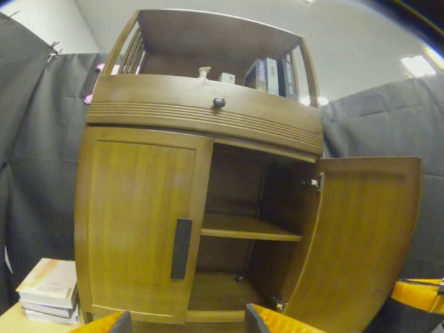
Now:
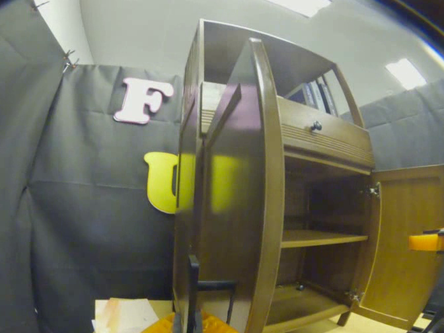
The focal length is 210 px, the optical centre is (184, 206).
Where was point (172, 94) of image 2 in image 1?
hidden
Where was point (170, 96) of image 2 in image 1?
hidden
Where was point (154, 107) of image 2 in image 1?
hidden
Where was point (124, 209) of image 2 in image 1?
hidden
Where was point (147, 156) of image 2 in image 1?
hidden
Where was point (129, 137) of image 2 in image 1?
hidden
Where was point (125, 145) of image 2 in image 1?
hidden
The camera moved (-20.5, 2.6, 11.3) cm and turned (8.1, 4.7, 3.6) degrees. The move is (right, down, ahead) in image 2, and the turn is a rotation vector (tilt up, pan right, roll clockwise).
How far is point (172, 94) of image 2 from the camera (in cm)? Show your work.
Match in image 1: hidden, so can't triangulate
Estimated depth ≈ 54.2 cm
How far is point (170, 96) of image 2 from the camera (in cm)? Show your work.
Match in image 1: hidden, so can't triangulate
Estimated depth ≈ 54.1 cm
